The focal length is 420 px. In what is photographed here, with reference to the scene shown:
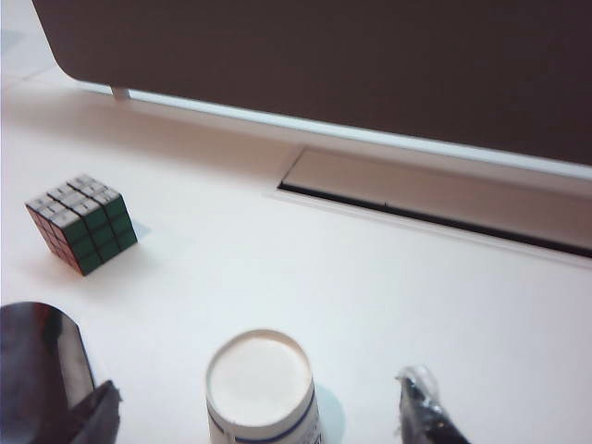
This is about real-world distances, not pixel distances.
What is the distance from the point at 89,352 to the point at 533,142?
18.75 inches

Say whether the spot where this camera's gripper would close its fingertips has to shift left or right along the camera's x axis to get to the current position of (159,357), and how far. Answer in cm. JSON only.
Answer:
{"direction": "left", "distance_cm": 9.5}

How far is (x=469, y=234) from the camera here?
41.1cm

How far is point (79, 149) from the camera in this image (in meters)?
0.54

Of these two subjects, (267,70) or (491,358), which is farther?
(267,70)

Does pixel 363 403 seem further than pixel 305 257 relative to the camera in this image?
No

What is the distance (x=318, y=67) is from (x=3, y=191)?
1.266ft

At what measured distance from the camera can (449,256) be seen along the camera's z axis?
0.39 meters

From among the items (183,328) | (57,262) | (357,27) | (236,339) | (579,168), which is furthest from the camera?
(579,168)

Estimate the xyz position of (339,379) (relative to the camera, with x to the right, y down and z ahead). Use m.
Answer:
(0.026, 0.111, 0.294)

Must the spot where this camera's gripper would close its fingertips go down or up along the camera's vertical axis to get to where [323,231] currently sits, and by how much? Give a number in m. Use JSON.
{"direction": "up", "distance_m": 0.026}

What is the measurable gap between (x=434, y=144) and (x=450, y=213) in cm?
13.8

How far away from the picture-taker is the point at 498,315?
33.6 cm

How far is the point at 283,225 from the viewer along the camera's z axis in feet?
1.39

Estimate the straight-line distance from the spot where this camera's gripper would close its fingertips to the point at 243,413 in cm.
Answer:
11.0

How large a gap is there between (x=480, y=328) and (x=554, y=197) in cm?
21.5

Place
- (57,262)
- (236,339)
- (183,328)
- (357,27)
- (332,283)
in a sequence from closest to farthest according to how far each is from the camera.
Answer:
(236,339)
(183,328)
(332,283)
(57,262)
(357,27)

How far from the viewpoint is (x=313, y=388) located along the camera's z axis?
8.20 inches

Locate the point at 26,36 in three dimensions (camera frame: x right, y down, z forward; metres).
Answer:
(-0.589, -0.395, 0.900)

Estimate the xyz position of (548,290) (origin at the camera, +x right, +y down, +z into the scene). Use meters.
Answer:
(0.208, 0.059, 0.355)

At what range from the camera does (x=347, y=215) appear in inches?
17.12

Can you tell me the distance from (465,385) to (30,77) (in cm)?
81.0

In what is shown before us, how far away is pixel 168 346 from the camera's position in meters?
0.32

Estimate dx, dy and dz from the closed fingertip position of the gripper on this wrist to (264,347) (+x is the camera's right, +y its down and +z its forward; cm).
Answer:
(-1.1, 2.9, 12.4)

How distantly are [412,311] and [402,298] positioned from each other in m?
0.01

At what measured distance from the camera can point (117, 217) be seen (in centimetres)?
37.6

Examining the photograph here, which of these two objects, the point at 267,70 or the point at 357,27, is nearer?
the point at 357,27
